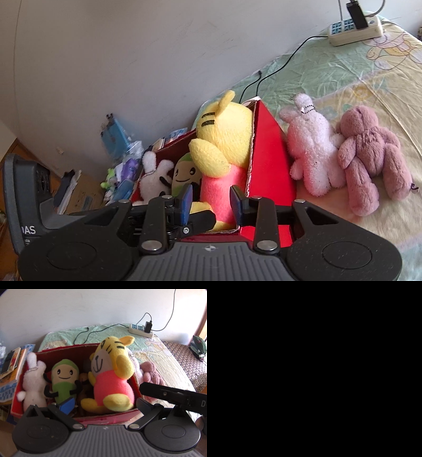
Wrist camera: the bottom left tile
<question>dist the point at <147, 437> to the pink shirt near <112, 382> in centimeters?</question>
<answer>12.7 centimeters</answer>
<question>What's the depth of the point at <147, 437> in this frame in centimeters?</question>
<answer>4.6 centimeters</answer>
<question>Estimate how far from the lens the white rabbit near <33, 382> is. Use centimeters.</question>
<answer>17.5 centimeters</answer>
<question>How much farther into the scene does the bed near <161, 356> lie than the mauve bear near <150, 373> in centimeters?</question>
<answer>12.9 centimeters</answer>
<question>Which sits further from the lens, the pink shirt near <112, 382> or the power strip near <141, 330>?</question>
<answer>The power strip</answer>
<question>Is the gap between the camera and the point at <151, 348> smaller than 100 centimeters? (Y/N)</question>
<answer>Y</answer>
